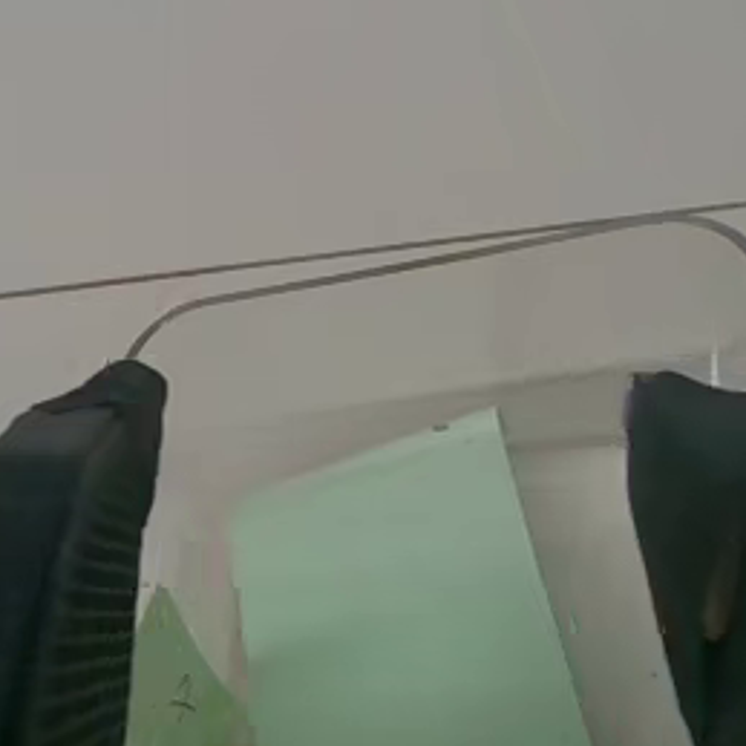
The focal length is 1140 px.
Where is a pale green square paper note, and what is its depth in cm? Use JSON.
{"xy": [410, 632], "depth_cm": 19.3}
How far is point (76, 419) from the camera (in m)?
0.087
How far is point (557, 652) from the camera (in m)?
0.183
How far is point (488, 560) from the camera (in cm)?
19.7
